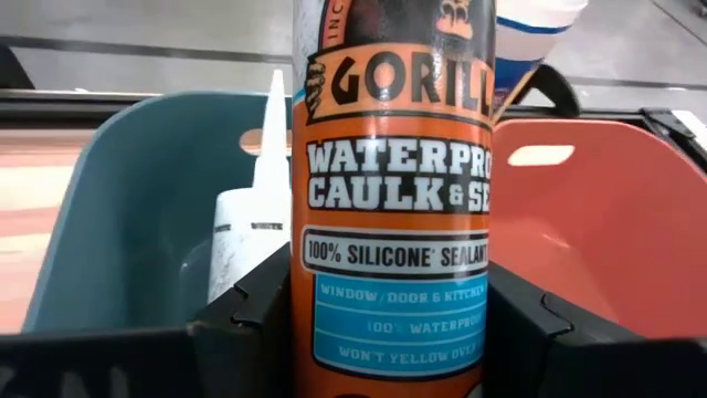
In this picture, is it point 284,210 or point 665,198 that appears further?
point 665,198

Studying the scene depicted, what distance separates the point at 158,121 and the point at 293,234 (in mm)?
129

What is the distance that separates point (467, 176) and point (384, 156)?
17 mm

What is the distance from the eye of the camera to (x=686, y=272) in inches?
10.80

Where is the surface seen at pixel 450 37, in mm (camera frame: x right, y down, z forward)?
(17, -31, 66)

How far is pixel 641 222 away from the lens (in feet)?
0.970

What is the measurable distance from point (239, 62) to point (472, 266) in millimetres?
1967

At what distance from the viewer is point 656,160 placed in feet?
0.915

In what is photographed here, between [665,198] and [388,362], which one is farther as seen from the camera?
[665,198]

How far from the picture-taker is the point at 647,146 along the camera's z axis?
0.279 m

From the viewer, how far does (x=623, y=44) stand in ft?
9.487

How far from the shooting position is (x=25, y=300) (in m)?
0.216

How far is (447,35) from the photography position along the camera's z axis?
2.61 inches

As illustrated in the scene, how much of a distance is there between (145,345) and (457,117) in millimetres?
59

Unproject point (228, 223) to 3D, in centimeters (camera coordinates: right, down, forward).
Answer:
(-5.2, 0.9, 14.6)

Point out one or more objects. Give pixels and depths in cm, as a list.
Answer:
- orange sealant tube (392, 199): 6.4 cm

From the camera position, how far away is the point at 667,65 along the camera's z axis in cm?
288.7

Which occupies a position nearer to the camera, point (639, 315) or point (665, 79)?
point (639, 315)
